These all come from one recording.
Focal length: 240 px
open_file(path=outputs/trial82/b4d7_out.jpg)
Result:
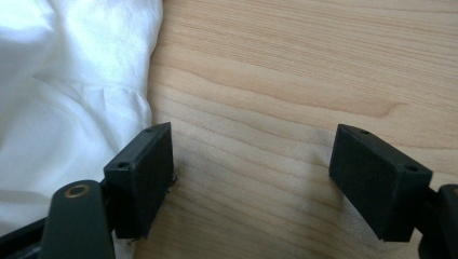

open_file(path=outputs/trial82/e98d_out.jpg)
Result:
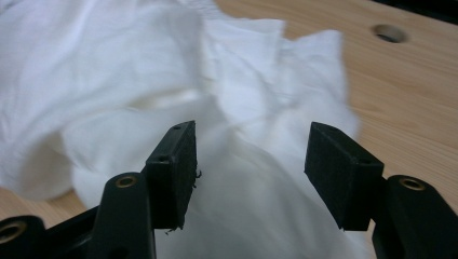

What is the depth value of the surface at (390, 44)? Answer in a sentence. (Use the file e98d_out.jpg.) From the lens, the surface at (390, 44) is about 32 cm away.
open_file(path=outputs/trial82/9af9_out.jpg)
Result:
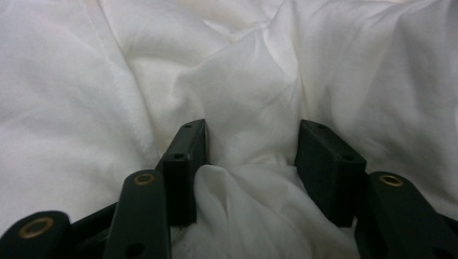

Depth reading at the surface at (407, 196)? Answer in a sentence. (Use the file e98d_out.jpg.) Along the camera's viewing axis, the surface at (407, 196) is 6 cm out.
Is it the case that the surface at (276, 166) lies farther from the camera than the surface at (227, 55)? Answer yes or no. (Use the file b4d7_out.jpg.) no
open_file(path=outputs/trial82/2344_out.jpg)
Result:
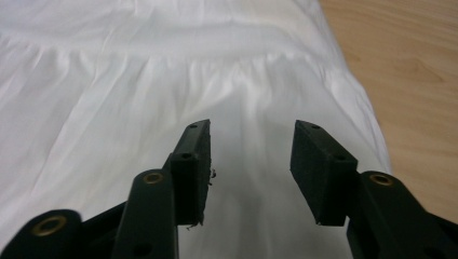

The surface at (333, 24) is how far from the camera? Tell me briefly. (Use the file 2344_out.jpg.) The surface at (333, 24) is at a depth of 22 cm.
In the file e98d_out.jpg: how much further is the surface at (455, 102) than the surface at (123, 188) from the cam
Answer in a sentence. Subtracting the depth of the surface at (123, 188) from that of the surface at (455, 102) gives 19 cm.
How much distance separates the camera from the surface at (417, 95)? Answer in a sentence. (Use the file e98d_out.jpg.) Along the camera's viewing axis, the surface at (417, 95) is 26 cm out.
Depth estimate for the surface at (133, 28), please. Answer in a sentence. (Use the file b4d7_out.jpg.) The surface at (133, 28) appears at a camera distance of 15 cm.
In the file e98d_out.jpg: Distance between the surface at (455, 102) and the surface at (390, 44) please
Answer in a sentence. Measured point to point, the surface at (455, 102) and the surface at (390, 44) are 11 cm apart.
